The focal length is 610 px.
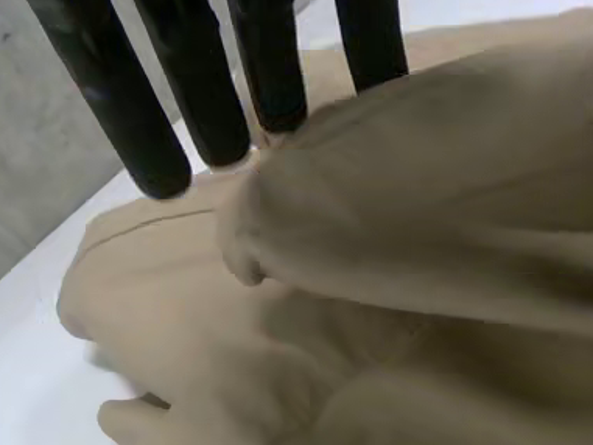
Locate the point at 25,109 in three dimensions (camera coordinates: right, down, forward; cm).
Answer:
(-27.1, -11.3, 65.1)

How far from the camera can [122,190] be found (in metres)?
0.647

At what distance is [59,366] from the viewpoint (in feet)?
1.356

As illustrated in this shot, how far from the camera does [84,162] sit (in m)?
0.685

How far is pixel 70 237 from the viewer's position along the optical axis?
618mm

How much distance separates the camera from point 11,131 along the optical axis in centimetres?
64.3

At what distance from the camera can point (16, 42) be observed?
0.645 meters

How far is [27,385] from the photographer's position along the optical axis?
418 millimetres

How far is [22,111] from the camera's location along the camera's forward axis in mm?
649

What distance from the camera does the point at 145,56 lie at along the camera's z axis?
0.722 meters
